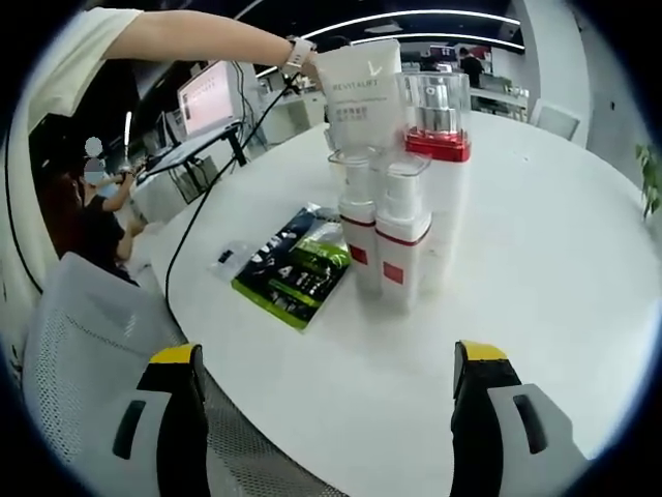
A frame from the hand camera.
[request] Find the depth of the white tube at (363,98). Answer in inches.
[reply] 4 in
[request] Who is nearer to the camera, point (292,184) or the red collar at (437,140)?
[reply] the red collar at (437,140)
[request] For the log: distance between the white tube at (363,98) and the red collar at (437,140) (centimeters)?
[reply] 5 cm
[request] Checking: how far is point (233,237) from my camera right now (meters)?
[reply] 0.31 m
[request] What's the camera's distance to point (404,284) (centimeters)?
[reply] 14 cm
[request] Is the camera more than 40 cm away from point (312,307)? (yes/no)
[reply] no
